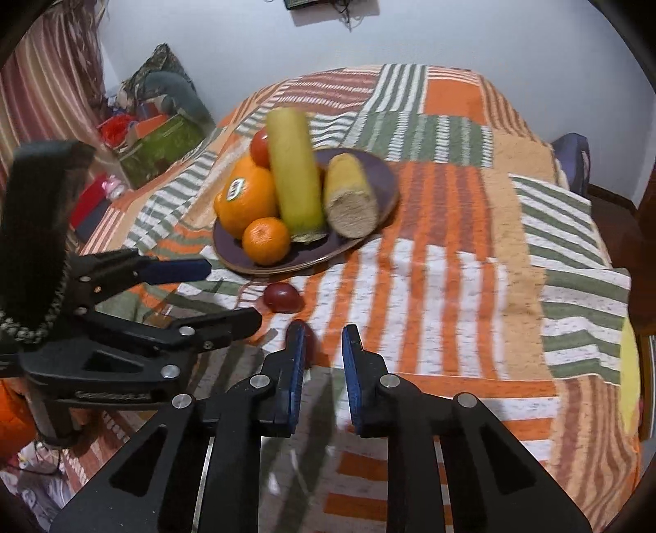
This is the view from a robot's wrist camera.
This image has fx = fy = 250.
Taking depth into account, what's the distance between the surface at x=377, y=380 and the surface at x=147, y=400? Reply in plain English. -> The vector from the surface at x=377, y=380 to the surface at x=147, y=400 has a length of 0.090 metres.
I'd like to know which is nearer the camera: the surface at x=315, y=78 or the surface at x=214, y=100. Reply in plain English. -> Of the surface at x=315, y=78 and the surface at x=214, y=100, the lower depth value goes to the surface at x=315, y=78.
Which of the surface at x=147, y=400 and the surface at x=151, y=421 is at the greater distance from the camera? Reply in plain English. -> Of the pair the surface at x=147, y=400 and the surface at x=151, y=421, the one farther out is the surface at x=147, y=400.
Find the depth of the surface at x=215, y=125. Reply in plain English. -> In camera coordinates, the surface at x=215, y=125 has a depth of 1.360 metres.
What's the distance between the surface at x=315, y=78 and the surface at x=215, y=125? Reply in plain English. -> A string stretched from the surface at x=315, y=78 to the surface at x=215, y=125 would measure 1.257 metres.
